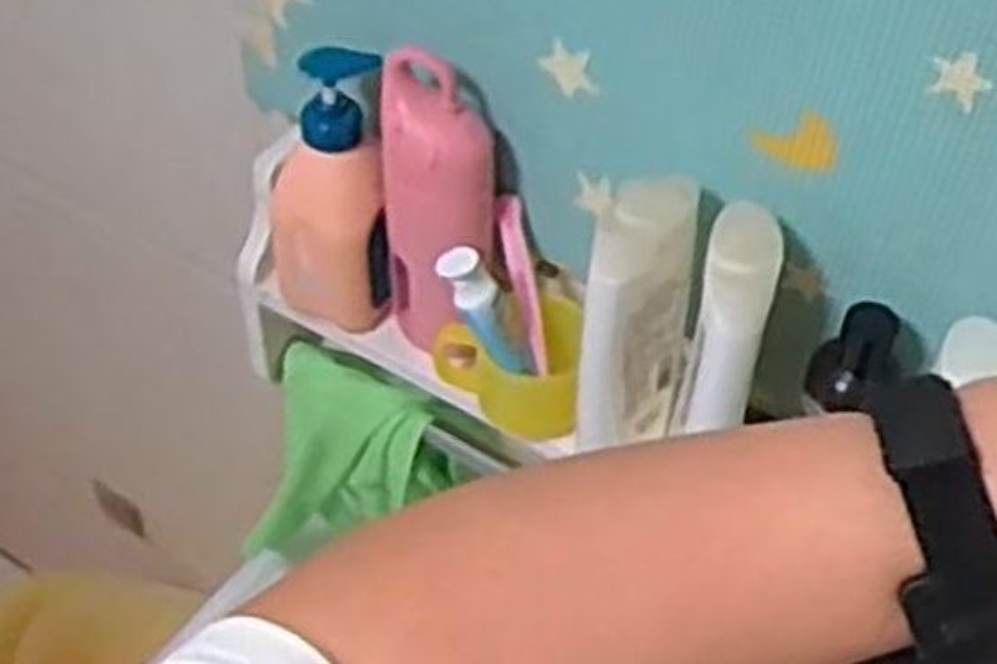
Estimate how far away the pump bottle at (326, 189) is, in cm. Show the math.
Endpoints: (324, 46), (329, 327)
Real size: about 17.3 cm
Size in pixels = sqrt((329 - 324)^2 + (327 - 46)^2) = 281 px
Focal length: about 1390 px
Depth = focal length * real size / size in pixels = 1390 * 17.3 / 281 = 85.6 cm
